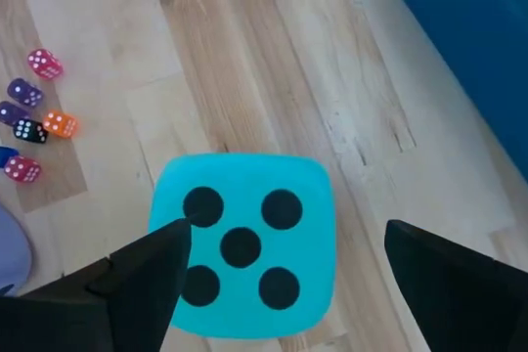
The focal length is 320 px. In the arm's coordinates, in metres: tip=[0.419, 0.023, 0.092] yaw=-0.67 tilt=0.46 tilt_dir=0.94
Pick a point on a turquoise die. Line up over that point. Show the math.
Turquoise die: at (241, 245)
Where the gripper would land: (286, 227)
Gap right in the picture ≈ -0.019 m
Gap up in the picture ≈ -0.007 m
Picture right, in the arm's axes = (cos(yaw), sin(yaw)) = (cos(-0.67), sin(-0.67)) = (0.784, -0.621)
Picture up, in the arm's axes = (-sin(yaw), cos(yaw)) = (0.621, 0.784)
Move = gap right × picture right + gap up × picture up = -0.019 × (0.784, -0.621) + (-0.007) × (0.621, 0.784) = (-0.019, 0.006) m
New position = tip + move = (0.419, 0.023) + (-0.019, 0.006) = (0.400, 0.029) m
Length of the move = √((-0.019)² + 0.006²) = 0.01992 m
Lined up already (within 0.02 m)? 0.01992 < 0.02, so yes
